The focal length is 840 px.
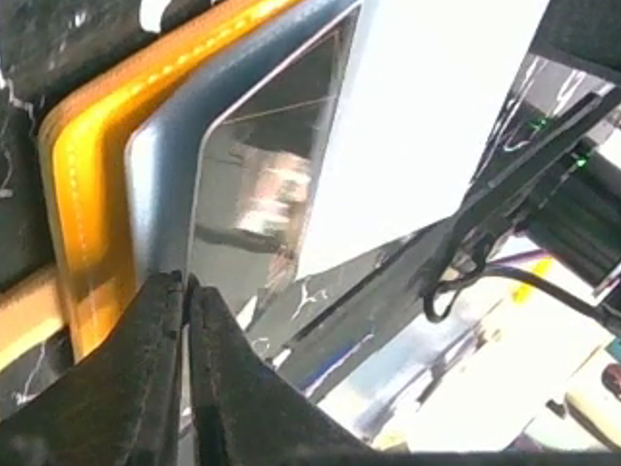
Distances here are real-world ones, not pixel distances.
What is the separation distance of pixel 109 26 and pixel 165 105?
0.053ft

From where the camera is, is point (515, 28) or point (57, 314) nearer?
point (57, 314)

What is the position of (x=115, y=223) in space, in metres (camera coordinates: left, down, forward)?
(0.033, -0.002, 0.137)

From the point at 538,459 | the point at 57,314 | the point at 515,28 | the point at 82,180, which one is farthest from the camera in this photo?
the point at 515,28

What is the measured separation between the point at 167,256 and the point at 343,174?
5.8cm

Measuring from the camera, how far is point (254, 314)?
25.8cm

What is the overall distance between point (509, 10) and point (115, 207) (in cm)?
11.6

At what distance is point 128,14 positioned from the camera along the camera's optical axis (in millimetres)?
111

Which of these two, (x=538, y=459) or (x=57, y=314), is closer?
(x=538, y=459)

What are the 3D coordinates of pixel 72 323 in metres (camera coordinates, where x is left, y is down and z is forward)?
(0.044, 0.017, 0.151)

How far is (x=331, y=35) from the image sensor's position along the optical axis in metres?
0.149

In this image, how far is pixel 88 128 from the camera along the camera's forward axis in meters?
0.115

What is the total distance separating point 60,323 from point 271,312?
11.9cm

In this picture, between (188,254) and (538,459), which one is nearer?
(538,459)

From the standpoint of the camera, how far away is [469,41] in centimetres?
19.9

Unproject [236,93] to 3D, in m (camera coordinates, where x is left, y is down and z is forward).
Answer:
(0.012, -0.023, 0.136)

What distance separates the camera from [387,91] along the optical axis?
0.183m

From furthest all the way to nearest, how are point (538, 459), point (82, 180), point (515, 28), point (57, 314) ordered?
point (515, 28)
point (57, 314)
point (82, 180)
point (538, 459)

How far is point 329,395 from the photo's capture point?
495 millimetres

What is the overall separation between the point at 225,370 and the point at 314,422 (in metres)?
0.017

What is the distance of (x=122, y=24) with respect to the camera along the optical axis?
0.365 ft

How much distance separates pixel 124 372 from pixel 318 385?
33.3 centimetres

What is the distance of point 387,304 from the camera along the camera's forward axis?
434 mm
